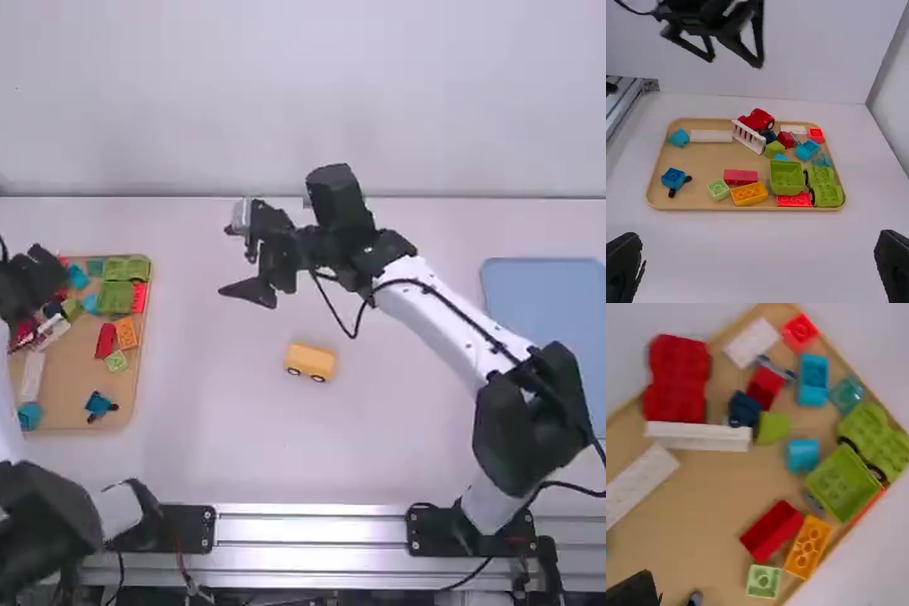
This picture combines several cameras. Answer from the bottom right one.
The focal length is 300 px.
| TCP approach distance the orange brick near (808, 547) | 18.6 centimetres |
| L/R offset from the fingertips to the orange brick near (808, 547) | 0.8 centimetres right |
